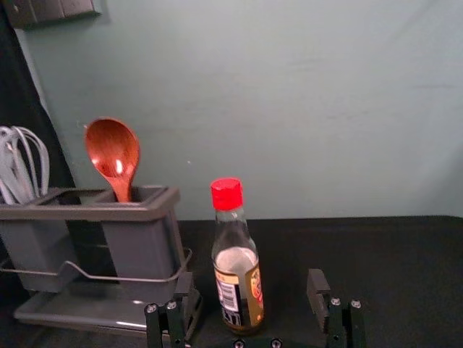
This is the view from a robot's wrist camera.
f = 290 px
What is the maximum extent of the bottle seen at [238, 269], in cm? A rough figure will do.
I'd guess 16 centimeters.
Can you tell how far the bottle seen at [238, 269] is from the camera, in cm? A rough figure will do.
Looks like 27 centimeters.
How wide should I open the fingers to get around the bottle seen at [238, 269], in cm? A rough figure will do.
That'd be about 5 centimeters.
